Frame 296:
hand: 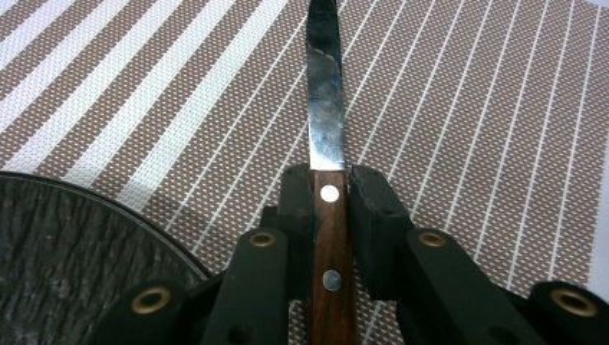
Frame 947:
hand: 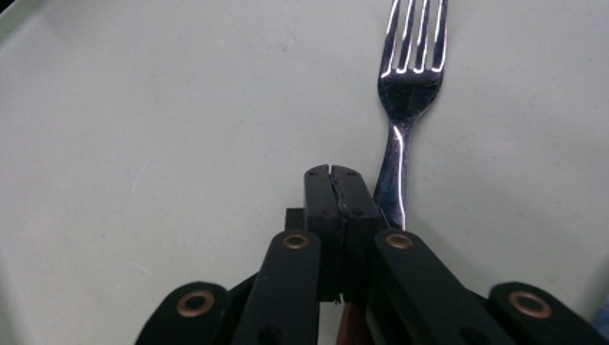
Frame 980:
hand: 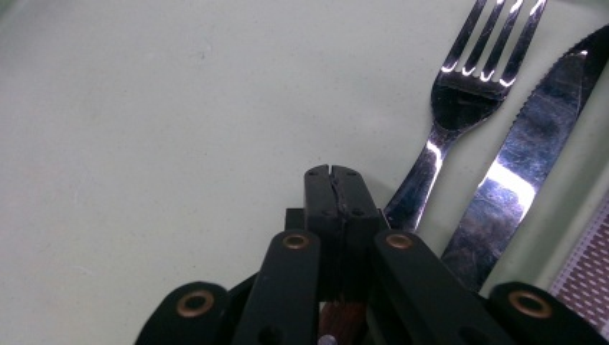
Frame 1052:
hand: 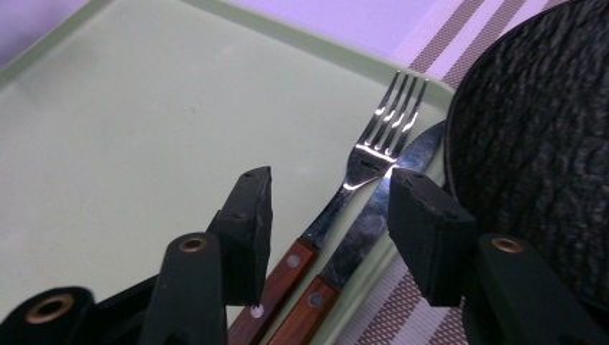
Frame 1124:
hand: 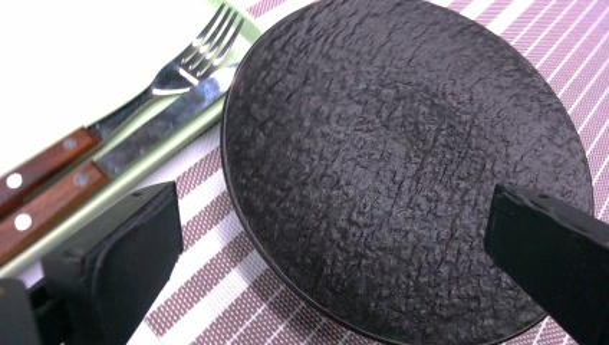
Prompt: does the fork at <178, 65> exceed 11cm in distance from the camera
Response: Yes

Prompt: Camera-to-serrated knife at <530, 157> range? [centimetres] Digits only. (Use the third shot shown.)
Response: 9.3

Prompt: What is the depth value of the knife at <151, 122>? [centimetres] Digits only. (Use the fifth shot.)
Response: 16.5

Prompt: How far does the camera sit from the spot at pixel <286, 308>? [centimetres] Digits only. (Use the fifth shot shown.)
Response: 15.1

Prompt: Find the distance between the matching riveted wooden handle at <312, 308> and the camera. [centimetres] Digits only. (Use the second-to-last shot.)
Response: 13.3

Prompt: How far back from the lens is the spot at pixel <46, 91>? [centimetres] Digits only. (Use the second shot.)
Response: 19.5

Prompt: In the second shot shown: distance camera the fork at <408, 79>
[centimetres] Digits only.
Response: 12.2

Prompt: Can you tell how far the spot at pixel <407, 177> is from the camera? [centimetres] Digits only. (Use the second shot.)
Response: 11.0

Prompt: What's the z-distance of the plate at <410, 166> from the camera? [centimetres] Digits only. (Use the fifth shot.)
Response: 18.0

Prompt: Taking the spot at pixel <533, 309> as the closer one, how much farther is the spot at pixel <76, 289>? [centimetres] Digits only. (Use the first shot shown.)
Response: 3.0

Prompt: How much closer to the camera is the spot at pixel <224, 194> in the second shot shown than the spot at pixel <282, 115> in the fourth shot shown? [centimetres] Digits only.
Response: 6.9

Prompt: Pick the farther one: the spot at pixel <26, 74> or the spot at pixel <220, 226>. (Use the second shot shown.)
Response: spot at pixel <26, 74>

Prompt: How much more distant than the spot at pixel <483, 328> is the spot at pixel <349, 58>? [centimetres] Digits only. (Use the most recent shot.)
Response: 5.5

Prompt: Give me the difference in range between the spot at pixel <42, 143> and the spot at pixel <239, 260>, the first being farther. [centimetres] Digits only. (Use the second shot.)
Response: 6.0

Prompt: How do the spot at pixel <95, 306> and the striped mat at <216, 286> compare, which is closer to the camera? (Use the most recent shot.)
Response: spot at pixel <95, 306>

